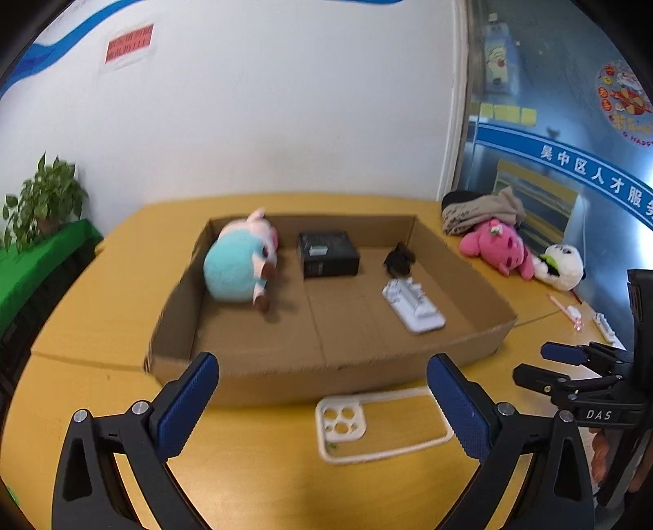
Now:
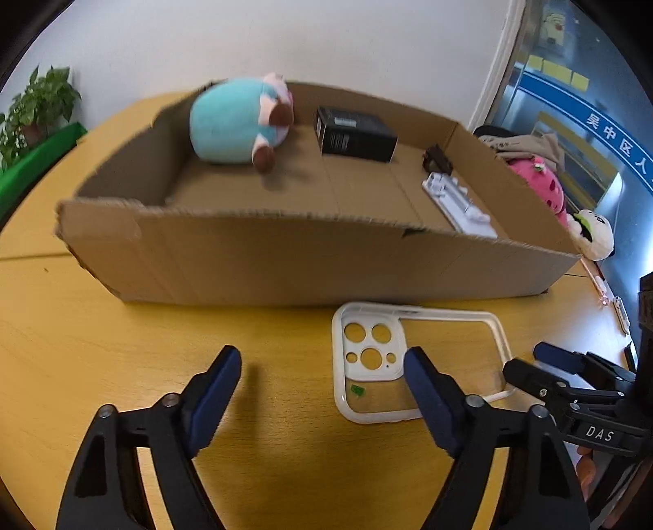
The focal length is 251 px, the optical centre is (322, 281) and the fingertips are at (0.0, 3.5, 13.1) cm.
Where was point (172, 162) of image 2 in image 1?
[196, 301]
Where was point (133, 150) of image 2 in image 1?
[172, 304]
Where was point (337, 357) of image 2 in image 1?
[319, 430]
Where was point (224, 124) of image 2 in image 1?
[230, 278]
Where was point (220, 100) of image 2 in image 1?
[225, 260]
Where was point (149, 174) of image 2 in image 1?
[184, 317]
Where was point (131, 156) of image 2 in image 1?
[173, 310]
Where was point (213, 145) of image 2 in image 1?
[225, 293]
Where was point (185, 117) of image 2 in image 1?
[199, 268]
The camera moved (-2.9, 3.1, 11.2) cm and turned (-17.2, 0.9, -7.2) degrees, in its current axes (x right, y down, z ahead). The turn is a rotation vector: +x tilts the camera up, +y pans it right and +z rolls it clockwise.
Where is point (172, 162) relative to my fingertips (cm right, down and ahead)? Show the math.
Match in image 1: (196, 301)
Lens distortion: too large to triangulate
Depth ~ 19.9 cm
Right of the camera ~ -15.1 cm
Down from the camera ~ -11.9 cm
Offset = (right, down, depth) - fingertips = (-15.1, -11.9, 19.9) - (0.0, 3.5, 13.1) = (-15.1, -15.4, 6.8) cm
Would the fingertips close on that exact spot? no
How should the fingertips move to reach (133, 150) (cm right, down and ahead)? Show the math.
Match in image 1: (172, 304)
Lens distortion: too large to triangulate
Depth ~ 13.0 cm
Right of the camera ~ -14.4 cm
Down from the camera ~ -9.9 cm
Offset = (right, down, depth) - fingertips = (-14.4, -9.9, 13.0) - (0.0, 3.5, 13.1) = (-14.4, -13.4, -0.1) cm
Would the fingertips close on that exact spot? no
